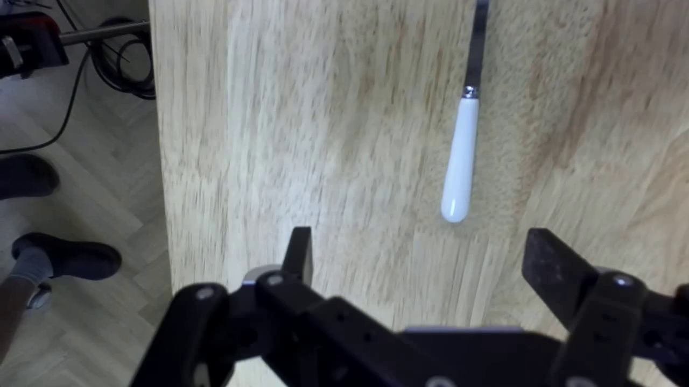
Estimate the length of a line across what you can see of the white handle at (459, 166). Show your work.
True size ≈ 6.0 cm
Edges: (452, 222), (470, 98)
Apparent size = √((470 − 452)² + (222 − 98)²) = 125 px
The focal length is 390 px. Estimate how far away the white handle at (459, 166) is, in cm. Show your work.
Depth = focal length × true size ÷ apparent size = 390 × 6.0 ÷ 125 = 18.7 cm
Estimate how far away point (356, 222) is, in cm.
21.3
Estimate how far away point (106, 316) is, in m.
1.256
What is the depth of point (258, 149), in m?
0.201
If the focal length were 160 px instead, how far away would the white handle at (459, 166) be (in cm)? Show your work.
Depth = focal length × true size ÷ apparent size = 160 × 6.0 ÷ 125 = 7.7 cm
